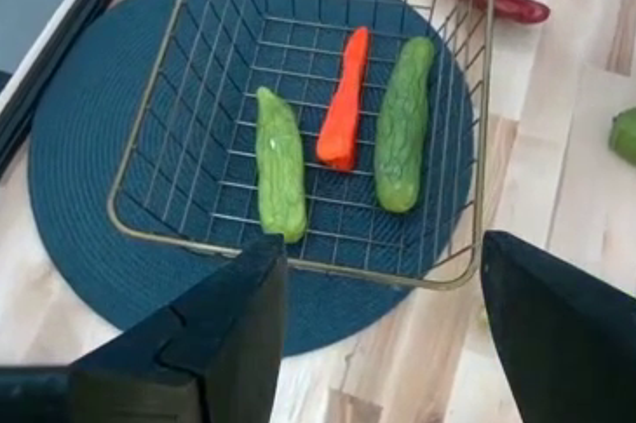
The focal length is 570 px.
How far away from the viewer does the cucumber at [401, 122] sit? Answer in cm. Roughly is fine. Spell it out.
Forty-five centimetres
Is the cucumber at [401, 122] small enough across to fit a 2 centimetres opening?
No
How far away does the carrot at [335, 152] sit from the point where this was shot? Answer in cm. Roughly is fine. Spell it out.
Forty-six centimetres
